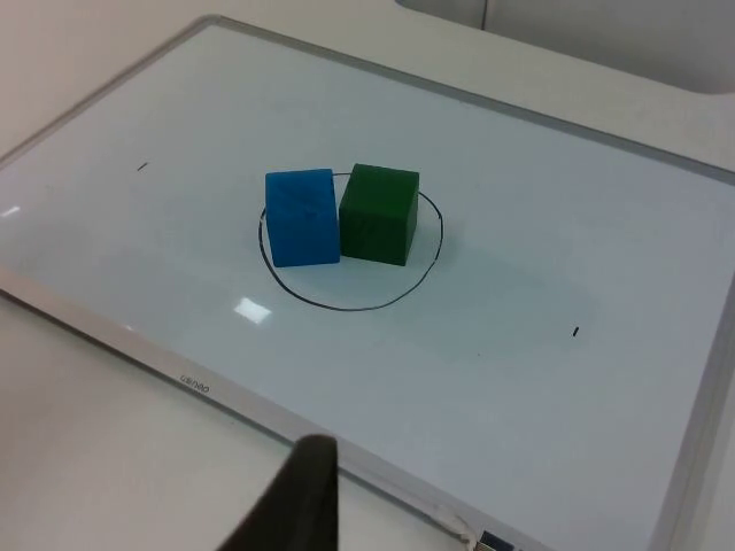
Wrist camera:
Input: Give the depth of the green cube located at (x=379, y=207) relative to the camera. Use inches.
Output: roughly 18.9 in
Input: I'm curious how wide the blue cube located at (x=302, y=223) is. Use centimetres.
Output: roughly 4.9 cm
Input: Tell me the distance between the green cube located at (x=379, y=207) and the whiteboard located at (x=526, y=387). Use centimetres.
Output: roughly 15.5 cm
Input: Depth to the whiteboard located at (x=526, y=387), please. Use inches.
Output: roughly 17.6 in
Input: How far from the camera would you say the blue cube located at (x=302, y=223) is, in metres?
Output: roughly 0.479 m
